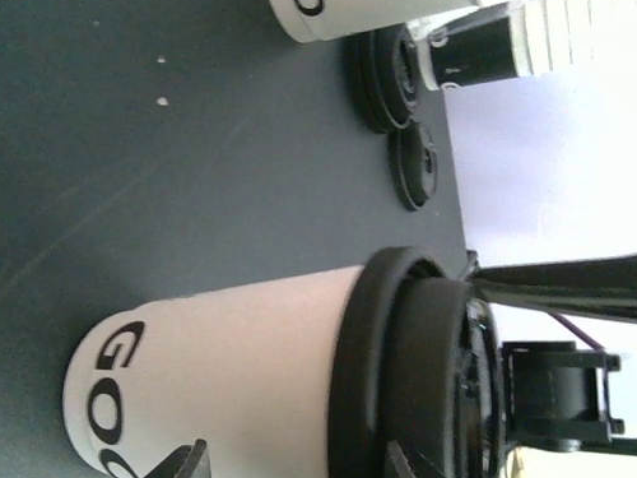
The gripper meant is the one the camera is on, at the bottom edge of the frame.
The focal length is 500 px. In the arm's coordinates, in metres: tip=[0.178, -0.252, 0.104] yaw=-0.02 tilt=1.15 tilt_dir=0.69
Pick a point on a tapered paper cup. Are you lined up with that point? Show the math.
Tapered paper cup: pixel (231, 399)
Going straight down, the gripper lands at: (13, 443)
Error right in the image: about 0.008 m
Error up in the image: about 0.013 m
Image right, in the arm's axes = (cos(yaw), sin(yaw)) = (cos(-0.02), sin(-0.02)) = (1.000, -0.020)
Image up, in the arm's axes = (-sin(yaw), cos(yaw)) = (0.020, 1.000)
Move = error right * image right + error up * image up = 0.008 * (1.000, -0.020) + 0.013 * (0.020, 1.000) = (0.008, 0.013) m
New position = tip + move = (0.178, -0.252) + (0.008, 0.013) = (0.186, -0.239) m
Distance to move = sqrt(0.008^2 + 0.013^2) = 0.015 m
Lined up (within 0.02 m)? 0.015 < 0.02, so yes
